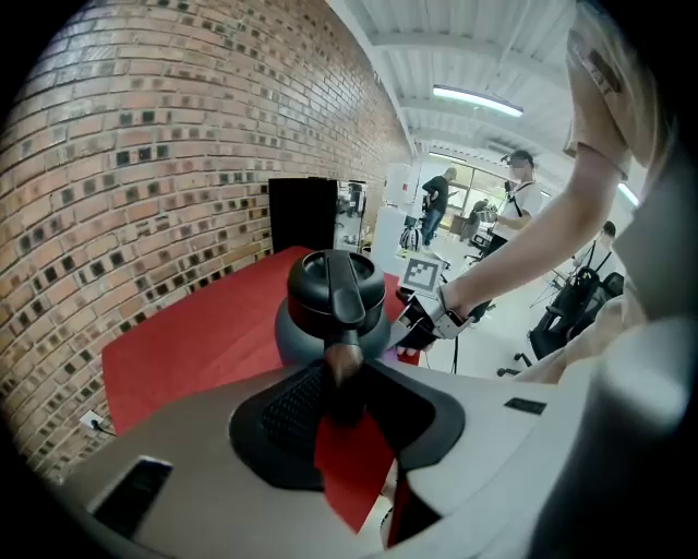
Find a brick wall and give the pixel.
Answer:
(132, 197)

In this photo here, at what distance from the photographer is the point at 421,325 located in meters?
0.272

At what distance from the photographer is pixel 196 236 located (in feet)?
1.728

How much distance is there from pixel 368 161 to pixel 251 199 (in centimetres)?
168.9

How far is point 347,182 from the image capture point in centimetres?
67.5

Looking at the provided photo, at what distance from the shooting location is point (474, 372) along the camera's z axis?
1.060 metres

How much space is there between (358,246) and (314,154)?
2.320ft

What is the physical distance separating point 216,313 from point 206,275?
416 millimetres

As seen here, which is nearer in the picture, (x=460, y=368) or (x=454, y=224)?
(x=460, y=368)

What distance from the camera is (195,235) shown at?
1.705 feet

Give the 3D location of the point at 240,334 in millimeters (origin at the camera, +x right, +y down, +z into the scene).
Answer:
(-222, 132, 307)

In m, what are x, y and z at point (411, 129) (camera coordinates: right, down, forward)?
(1.934, -4.106, 3.588)

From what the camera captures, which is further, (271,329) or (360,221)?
(360,221)

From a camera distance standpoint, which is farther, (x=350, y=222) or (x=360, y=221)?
(x=360, y=221)

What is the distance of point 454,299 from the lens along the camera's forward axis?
0.243 m

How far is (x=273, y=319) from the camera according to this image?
1.182 ft

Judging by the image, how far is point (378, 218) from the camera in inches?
63.94

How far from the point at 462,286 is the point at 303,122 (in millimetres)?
1165
